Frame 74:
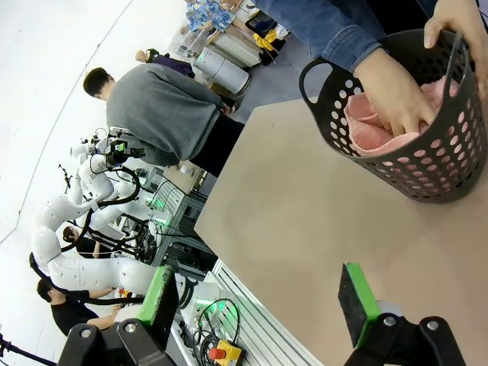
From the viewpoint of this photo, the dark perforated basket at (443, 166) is 0.31 meters away.
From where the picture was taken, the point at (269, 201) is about 0.85 meters away.
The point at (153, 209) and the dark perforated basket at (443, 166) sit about 2.33 meters from each other.
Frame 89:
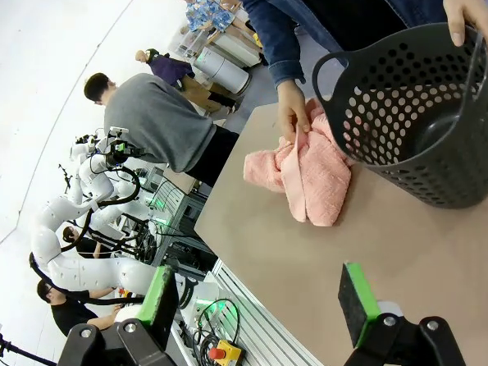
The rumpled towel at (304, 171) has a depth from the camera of 0.65 meters.
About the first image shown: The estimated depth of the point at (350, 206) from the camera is 0.58 meters.
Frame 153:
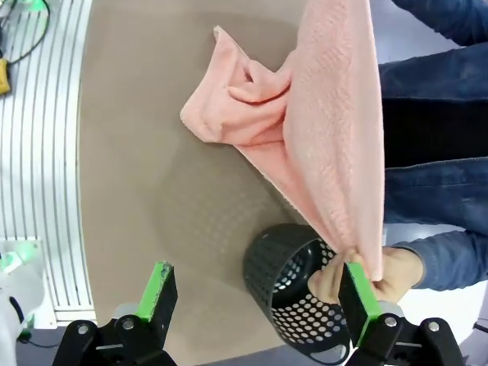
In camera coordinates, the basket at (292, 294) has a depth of 0.69 meters.
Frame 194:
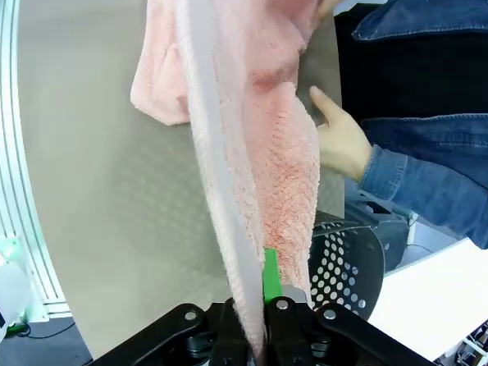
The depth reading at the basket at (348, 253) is 0.49 meters.
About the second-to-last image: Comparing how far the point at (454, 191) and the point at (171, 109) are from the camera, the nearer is the point at (454, 191).
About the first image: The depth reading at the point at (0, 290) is 2.62 meters.
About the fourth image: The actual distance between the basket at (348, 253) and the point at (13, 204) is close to 0.73 meters.
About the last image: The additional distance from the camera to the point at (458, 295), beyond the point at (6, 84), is 0.36 meters.
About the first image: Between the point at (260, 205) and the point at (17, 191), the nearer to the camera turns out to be the point at (260, 205).
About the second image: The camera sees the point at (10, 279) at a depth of 2.74 meters.
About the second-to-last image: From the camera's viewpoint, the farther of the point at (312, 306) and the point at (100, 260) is the point at (312, 306).
